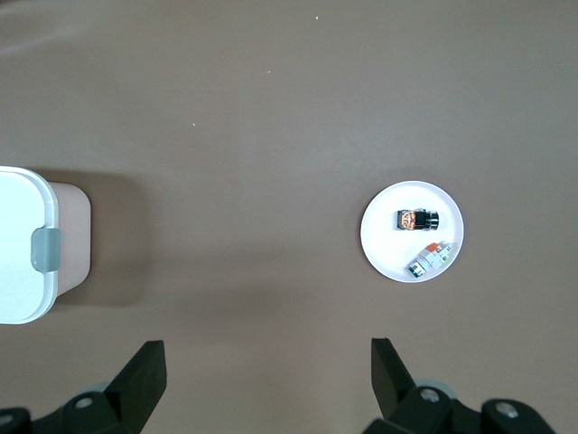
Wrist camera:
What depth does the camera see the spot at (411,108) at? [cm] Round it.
63 centimeters

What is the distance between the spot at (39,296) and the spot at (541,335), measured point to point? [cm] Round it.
87 centimeters

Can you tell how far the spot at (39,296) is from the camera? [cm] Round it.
51 centimeters

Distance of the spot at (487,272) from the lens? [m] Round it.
0.65 meters

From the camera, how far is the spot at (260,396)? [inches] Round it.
27 inches

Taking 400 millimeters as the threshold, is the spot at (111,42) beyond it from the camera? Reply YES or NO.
YES

